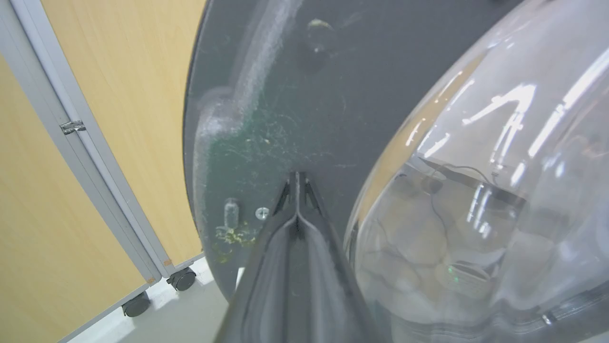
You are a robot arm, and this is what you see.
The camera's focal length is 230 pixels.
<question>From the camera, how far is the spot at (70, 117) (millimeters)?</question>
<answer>400 millimetres</answer>
